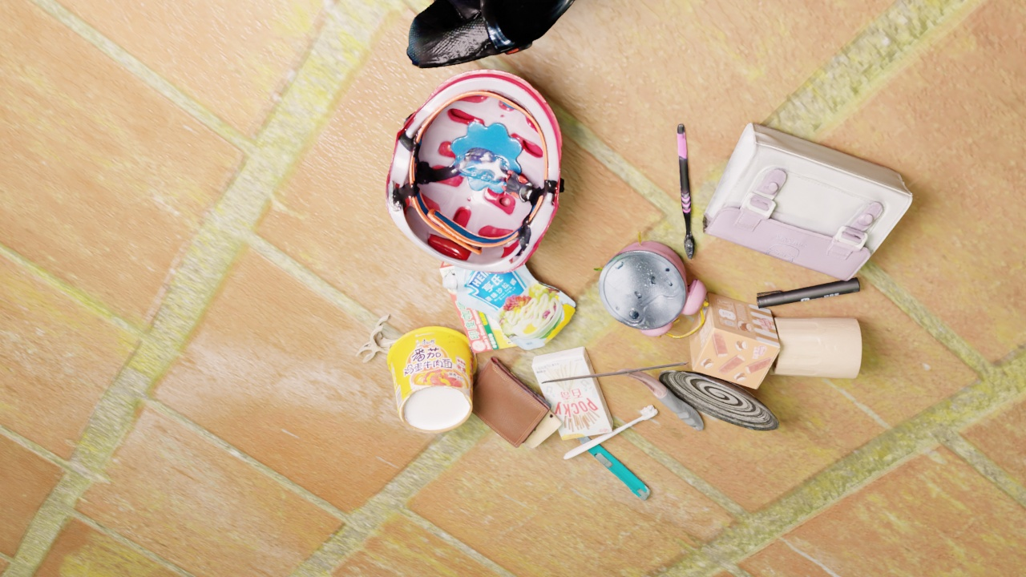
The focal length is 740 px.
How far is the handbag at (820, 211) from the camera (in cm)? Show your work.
Opposite edges: (722, 173), (890, 232)
Actual span ≈ 21.8 cm
Apparent span = √((890 − 722)² + (232 − 173)²) = 178 px
Depth = focal length × actual span / apparent span = 740 × 21.8 / 178 = 90.6 cm
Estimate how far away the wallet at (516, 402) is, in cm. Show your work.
Opposite edges: (477, 374), (537, 426)
Actual span ≈ 12.5 cm
Apparent span = √((537 − 477)² + (426 − 374)²) = 79 px
Depth = focal length × actual span / apparent span = 740 × 12.5 / 79 = 117.1 cm
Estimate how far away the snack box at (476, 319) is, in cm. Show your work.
Opposite edges: (441, 263), (502, 349)
Actual span ≈ 15.6 cm
Apparent span = √((502 − 441)² + (349 − 263)²) = 105 px
Depth = focal length × actual span / apparent span = 740 × 15.6 / 105 = 109.9 cm
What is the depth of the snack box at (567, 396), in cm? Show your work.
Opposite edges: (556, 351), (588, 436)
Actual span ≈ 14.2 cm
Apparent span = √((588 − 556)² + (436 − 351)²) = 91 px
Depth = focal length × actual span / apparent span = 740 × 14.2 / 91 = 115.5 cm
